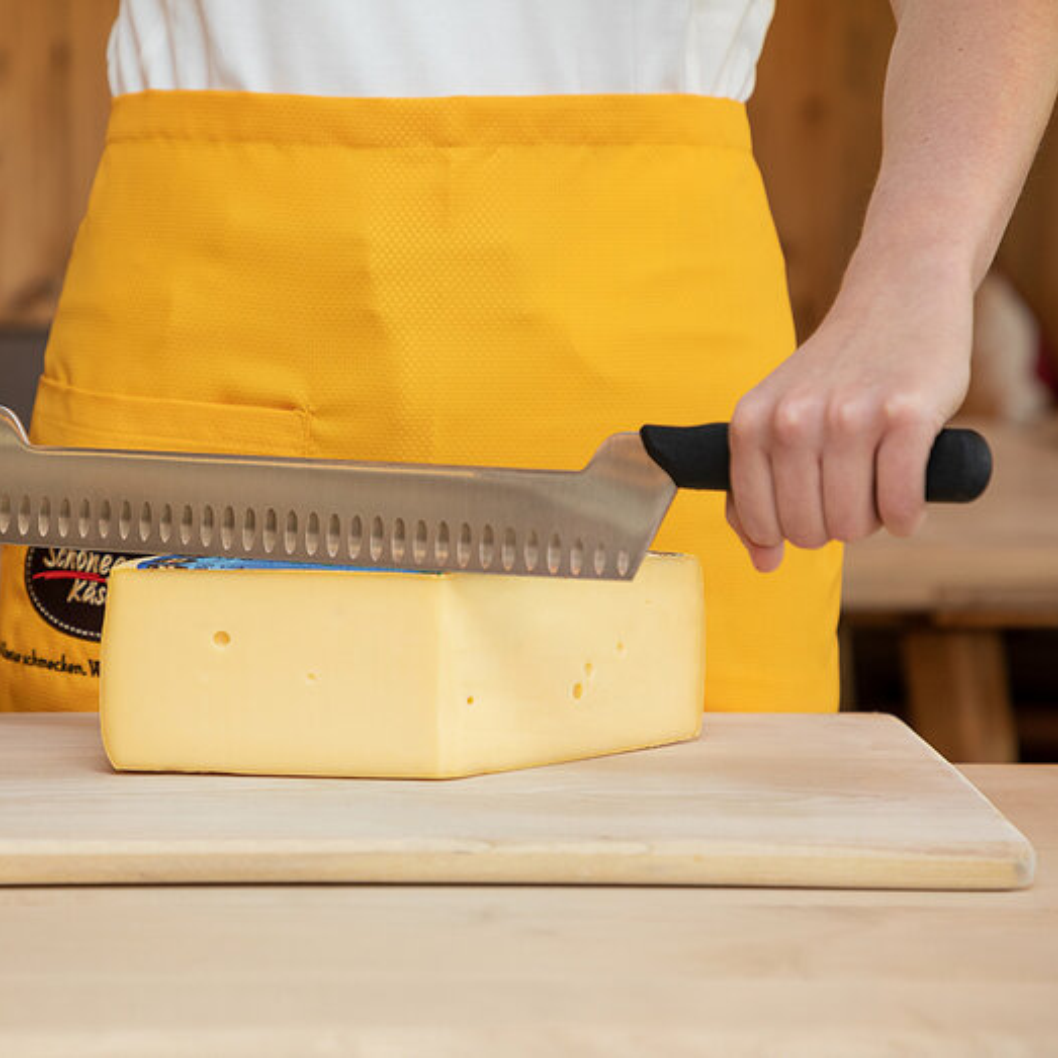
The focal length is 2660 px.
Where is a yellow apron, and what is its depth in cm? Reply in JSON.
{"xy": [421, 322], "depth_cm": 135.7}
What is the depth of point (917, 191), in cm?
121.9
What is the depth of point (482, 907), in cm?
108.8
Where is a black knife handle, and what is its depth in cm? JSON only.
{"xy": [711, 460], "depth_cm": 117.3}
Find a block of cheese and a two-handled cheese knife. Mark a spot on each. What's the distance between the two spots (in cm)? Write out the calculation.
Block of cheese: at (393, 668), depth ≈ 122.6 cm
Two-handled cheese knife: at (334, 492), depth ≈ 121.5 cm
Difference in the image plane ≈ 8.5 cm
Depth difference = 122.6 − 121.5 = 1.1 cm
Straight-line distance = √(difference in the image plane² + depth difference²) = √(8.5² + 1.1²) = 8.6 cm
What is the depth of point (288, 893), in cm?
110.2
